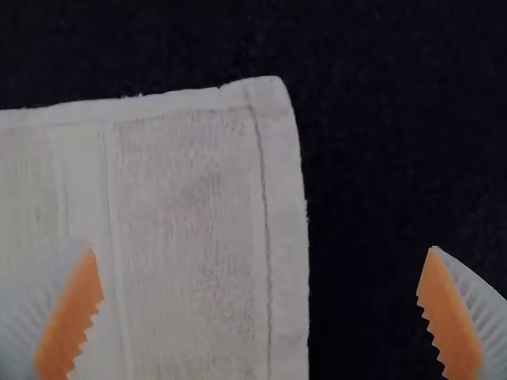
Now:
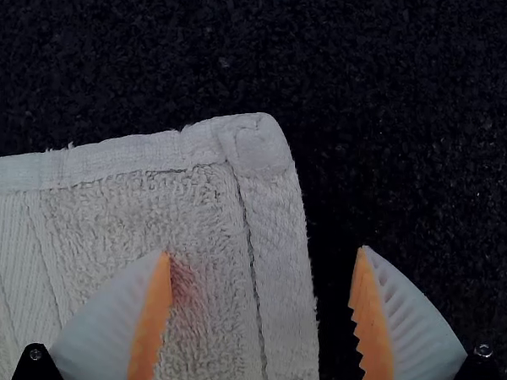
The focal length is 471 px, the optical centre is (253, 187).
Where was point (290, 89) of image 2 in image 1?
[300, 58]
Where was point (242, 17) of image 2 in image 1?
[271, 12]
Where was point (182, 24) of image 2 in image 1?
[232, 13]
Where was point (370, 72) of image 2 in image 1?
[353, 51]
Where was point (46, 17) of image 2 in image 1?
[133, 0]
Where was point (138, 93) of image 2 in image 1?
[199, 55]
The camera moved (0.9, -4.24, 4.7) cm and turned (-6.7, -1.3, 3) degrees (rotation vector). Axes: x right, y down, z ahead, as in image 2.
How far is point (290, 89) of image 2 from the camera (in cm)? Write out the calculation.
Same point in image 1: (300, 58)
Lens distortion: too large to triangulate
Depth by eye: about 10.6 cm
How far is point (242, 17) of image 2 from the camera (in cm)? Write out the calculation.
Same point in image 1: (271, 12)
Lens distortion: too large to triangulate
Depth by eye: about 10.5 cm
